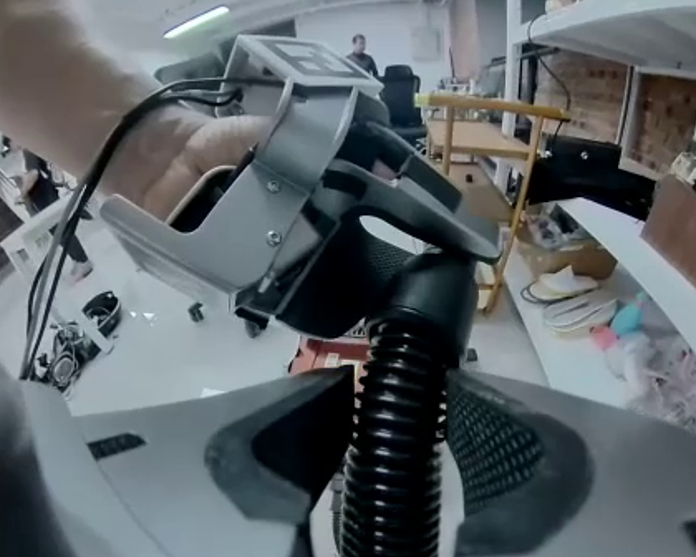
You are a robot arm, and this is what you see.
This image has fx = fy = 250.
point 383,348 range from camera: 11.1cm
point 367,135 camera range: 11.4cm
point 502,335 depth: 82.7cm
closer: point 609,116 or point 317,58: point 317,58
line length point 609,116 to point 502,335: 119.7cm
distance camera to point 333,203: 12.3cm
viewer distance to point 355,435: 11.1cm
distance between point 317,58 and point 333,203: 8.5cm
